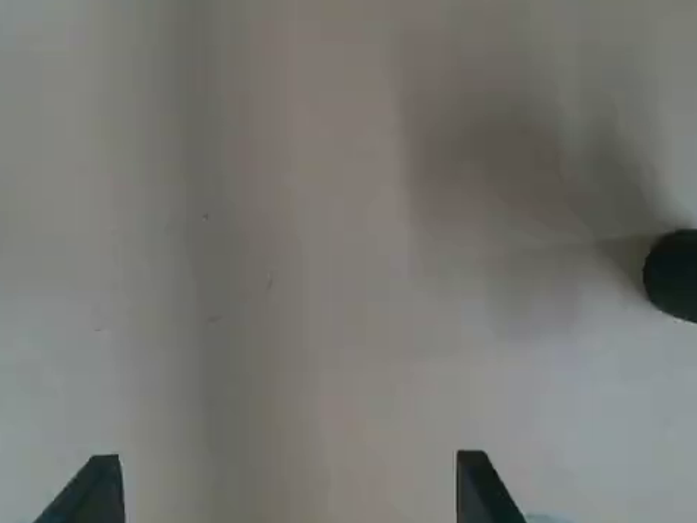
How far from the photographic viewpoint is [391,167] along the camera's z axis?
1.996ft

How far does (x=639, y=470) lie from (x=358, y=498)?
312mm

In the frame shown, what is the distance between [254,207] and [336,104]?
140mm

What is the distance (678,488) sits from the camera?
25.17 inches

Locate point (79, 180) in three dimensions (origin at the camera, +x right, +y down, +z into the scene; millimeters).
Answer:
(-291, -87, 600)

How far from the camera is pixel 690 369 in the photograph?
2.076 ft

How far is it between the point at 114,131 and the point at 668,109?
59.3 centimetres

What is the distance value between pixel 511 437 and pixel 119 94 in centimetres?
56.7

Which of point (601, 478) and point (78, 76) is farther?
point (601, 478)

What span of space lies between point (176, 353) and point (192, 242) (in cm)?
12.4

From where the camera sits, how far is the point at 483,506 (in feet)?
0.371

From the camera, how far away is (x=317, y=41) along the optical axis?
599 mm

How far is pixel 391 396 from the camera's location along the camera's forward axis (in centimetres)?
62.5

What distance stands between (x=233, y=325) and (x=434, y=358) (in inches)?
8.72

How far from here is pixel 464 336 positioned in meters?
0.623

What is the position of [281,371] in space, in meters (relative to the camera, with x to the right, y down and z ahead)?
(-0.074, 0.120, 0.620)

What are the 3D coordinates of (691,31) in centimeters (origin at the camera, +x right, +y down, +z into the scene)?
(36.3, -24.4, 60.9)

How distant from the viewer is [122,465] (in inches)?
24.46

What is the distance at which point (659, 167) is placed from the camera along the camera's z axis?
61.7 centimetres

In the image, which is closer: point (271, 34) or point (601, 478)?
point (271, 34)
